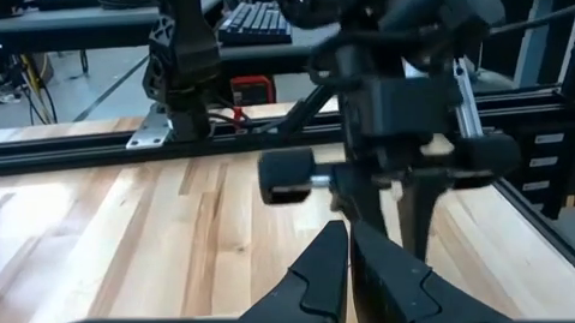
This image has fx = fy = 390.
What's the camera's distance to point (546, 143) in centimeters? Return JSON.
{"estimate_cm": 56.2}

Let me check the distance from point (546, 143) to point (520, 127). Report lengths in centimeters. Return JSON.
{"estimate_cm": 5.2}

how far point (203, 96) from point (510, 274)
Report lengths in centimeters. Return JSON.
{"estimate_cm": 41.5}

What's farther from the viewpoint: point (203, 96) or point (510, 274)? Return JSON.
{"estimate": "point (203, 96)"}

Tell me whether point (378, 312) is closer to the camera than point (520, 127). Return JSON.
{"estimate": true}

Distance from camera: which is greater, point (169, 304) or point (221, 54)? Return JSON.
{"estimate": "point (221, 54)"}

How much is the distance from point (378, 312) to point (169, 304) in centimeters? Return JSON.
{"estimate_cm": 28.3}

